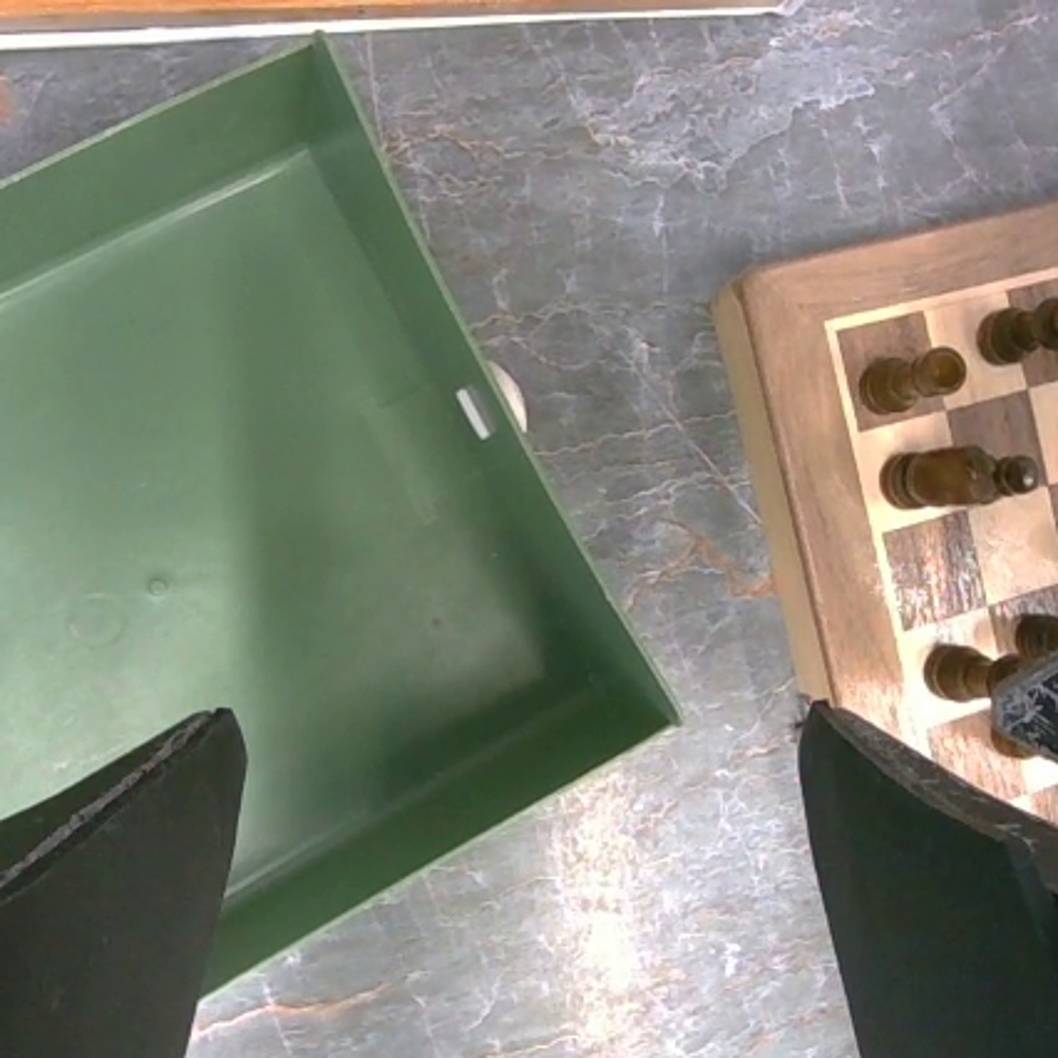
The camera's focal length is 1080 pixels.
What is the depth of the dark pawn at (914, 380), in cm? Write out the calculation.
Actual size ≈ 3.1 cm
Edge pixels: (859, 391), (964, 372)
Size in pixels = sqrt((964 - 859)^2 + (391 - 372)^2) = 107 px
Depth = focal length * actual size / size in pixels = 1080 * 3.1 / 107 = 31.3 cm
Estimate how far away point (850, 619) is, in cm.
31.8
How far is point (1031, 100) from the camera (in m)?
0.355
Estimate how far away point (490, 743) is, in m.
0.315
